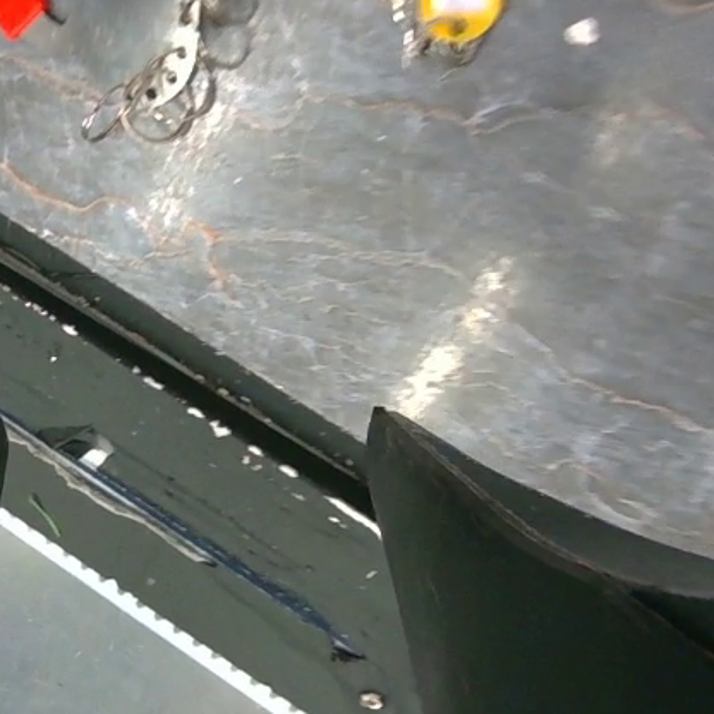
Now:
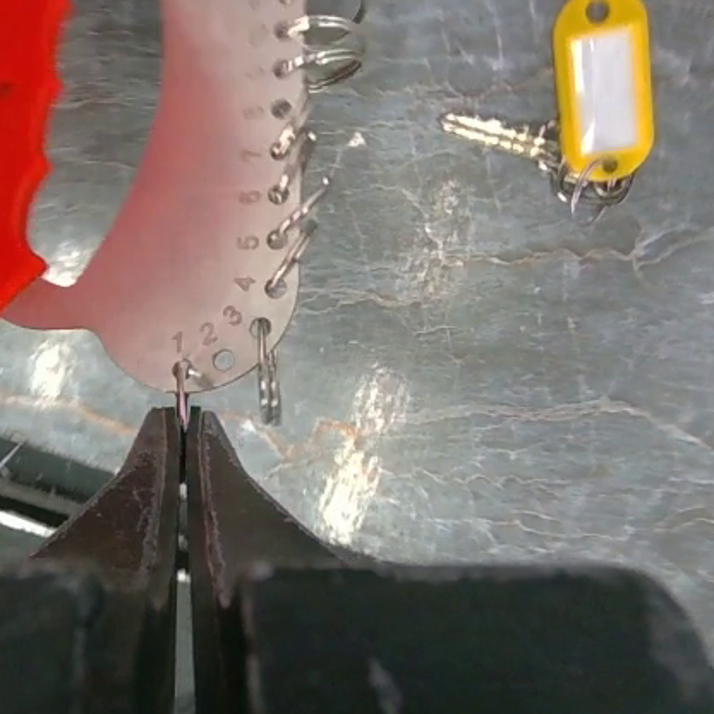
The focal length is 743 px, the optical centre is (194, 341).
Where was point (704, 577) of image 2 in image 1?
[485, 435]
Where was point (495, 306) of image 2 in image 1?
[343, 146]
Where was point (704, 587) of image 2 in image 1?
[483, 445]
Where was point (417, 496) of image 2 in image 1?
[258, 306]
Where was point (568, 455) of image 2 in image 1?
[387, 298]
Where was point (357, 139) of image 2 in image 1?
out of view
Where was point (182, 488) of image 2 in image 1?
on the gripper
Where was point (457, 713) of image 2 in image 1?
on the gripper
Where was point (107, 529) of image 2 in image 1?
on the gripper
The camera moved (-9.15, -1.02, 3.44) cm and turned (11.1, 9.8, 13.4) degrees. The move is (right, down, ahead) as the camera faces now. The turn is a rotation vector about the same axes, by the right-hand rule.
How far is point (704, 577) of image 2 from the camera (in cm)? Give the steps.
Match in image 1: (485, 435)
Lens distortion: small
Corrected for the turn = (485, 435) rotated by (-11.1, -9.8, -13.4) degrees = (384, 521)
Disparity in x = 384 - 704 = -320 px
Pixels from centre = 384 - 194 = 190 px
Depth = (focal length · move right - pixels from centre · move ahead) / disparity = (743 · (-9.15) - 190 · 3.44) / (-320) = (-6798.45 - 653.6) / (-320) = -7452.05 / (-320) = 23.3 cm
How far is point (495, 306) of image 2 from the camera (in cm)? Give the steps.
Match in image 1: (343, 146)
Lens distortion: small
Corrected for the turn = (343, 146) rotated by (-11.1, -9.8, -13.4) degrees = (182, 282)
Disparity in x = 182 - 495 = -313 px
Pixels from centre = 182 - 194 = -12 px
Depth = (focal length · move right - pixels from centre · move ahead) / disparity = (743 · (-9.15) - (-12) · 3.44) / (-313) = (-6798.45 - (-41.28)) / (-313) = -6757.17 / (-313) = 21.6 cm
